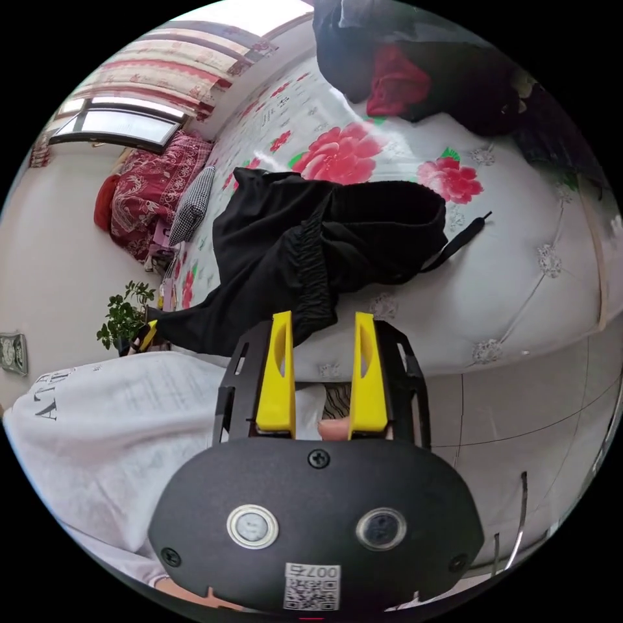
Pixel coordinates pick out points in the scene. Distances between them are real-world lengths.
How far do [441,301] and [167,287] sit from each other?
1.490 m

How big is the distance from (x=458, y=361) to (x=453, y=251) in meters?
0.119

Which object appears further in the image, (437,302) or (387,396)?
(437,302)

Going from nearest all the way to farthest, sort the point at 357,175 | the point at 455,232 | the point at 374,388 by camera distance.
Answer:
the point at 374,388 < the point at 455,232 < the point at 357,175

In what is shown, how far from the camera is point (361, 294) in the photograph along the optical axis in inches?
8.62

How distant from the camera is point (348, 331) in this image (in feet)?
0.757

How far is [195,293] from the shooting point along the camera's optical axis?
0.662 m

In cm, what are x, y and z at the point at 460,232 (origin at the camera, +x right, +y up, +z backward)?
(16.4, 9.4, -14.6)

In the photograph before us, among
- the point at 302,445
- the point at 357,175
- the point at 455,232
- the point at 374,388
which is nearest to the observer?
the point at 302,445

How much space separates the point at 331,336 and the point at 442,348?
0.141 m

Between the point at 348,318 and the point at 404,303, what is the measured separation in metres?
0.074

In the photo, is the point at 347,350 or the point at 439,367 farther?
the point at 347,350

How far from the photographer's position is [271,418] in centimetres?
6.2

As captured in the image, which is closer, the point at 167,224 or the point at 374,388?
the point at 374,388

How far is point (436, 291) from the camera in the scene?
16.5cm

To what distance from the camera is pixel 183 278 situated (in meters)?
0.836

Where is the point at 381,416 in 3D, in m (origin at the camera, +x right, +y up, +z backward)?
(0.027, -0.038, -0.061)

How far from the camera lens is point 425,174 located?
16.6 cm

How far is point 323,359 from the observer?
0.851 feet

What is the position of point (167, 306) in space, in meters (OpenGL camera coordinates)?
(-1.022, 0.079, -1.053)

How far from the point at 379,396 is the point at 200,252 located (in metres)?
0.857

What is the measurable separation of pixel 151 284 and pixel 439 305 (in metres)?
1.917

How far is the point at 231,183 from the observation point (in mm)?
579
